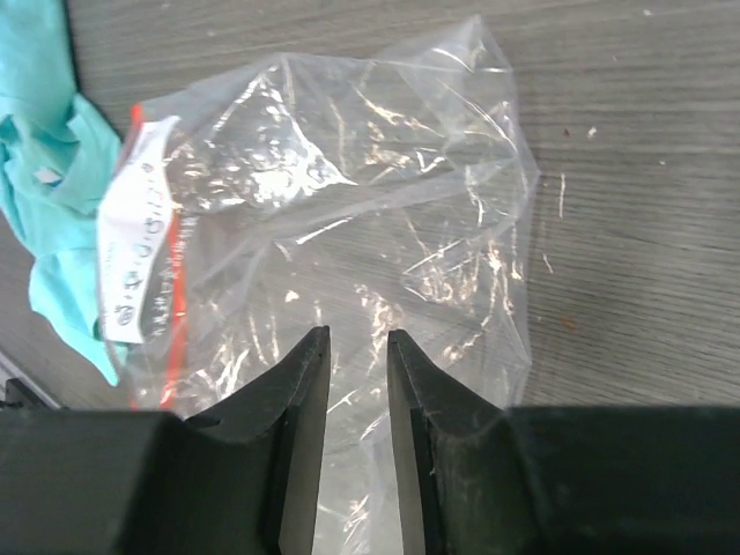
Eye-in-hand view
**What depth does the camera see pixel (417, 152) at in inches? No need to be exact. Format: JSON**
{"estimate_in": 8}

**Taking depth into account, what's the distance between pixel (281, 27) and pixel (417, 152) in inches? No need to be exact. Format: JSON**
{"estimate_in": 5}

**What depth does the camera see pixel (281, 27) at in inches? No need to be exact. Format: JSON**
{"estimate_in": 10}

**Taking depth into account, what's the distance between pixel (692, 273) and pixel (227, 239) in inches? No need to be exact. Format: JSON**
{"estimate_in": 9}

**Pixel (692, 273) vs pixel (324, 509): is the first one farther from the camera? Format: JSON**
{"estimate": false}

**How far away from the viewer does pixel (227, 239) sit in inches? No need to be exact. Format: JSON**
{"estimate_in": 10}

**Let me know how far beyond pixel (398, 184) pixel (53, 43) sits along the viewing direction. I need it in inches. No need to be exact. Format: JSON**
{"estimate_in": 7}

